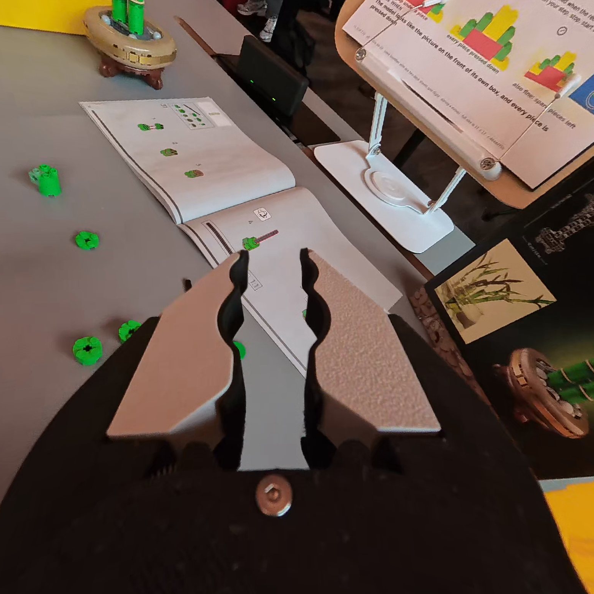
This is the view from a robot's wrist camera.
How much farther the open instruction booklet at pixel [210, 160] is than the stacked green brick at pixel [46, 180] from the camera: 12 cm.
The spot at pixel [455, 137] lies at roughly 31 cm from the camera.
Along the viewing axis, the spot at pixel [330, 5] lies beyond the spot at pixel [150, 440] by 227 cm.
Depth-wise, the white stand at pixel [389, 192] exceeds the spot at pixel [10, 298] by 27 cm.
The camera is separated from the spot at pixel [409, 460] by 6 cm.
From where the picture was taken, the spot at pixel [361, 287] is about 35 cm away.
The actual distance between the white stand at pixel [389, 192] and the spot at pixel [525, 128] is close to 19 cm.
From where the picture was taken, the spot at pixel [525, 128] is about 30 cm away.
